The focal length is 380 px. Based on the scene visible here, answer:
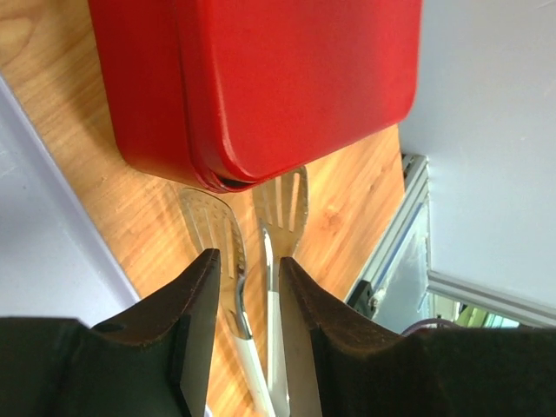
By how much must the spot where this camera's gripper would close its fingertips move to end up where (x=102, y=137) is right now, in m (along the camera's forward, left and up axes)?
(0.014, 0.067, 0.052)

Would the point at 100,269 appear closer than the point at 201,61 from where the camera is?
No

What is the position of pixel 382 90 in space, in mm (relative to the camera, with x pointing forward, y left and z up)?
(216, -58, 66)

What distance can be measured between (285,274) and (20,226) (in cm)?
10.7

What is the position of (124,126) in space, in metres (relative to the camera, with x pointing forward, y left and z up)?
(0.159, 0.067, 0.036)

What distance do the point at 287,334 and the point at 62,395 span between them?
79 mm

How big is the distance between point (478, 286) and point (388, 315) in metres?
0.24

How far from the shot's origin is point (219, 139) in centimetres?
13.1

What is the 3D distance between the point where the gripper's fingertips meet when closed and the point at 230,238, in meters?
0.05

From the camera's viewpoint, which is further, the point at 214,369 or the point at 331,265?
the point at 331,265

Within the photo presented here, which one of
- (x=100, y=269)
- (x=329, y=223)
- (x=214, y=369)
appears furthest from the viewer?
(x=329, y=223)

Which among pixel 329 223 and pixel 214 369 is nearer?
pixel 214 369

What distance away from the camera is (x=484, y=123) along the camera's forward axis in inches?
18.83

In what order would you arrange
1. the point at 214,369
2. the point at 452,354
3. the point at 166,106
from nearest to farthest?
1. the point at 452,354
2. the point at 166,106
3. the point at 214,369

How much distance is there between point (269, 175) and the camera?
0.15 metres

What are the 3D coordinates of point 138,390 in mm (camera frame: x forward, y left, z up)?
(53, 20, -27)

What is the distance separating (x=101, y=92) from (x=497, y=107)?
0.45m

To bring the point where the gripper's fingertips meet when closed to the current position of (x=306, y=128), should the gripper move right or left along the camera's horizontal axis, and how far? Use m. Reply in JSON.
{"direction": "right", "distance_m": 0.024}

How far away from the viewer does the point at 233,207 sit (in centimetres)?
24.4

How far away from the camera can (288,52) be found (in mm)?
147

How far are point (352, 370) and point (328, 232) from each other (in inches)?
12.48

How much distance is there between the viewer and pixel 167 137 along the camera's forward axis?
0.474 feet

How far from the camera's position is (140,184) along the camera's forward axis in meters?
0.18

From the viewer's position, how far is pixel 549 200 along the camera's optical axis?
50.5 cm

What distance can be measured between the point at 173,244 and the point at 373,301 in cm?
33.1

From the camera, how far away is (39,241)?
0.15 metres

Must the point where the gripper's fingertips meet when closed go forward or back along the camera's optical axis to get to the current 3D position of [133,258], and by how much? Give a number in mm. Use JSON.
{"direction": "forward", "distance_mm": 41}
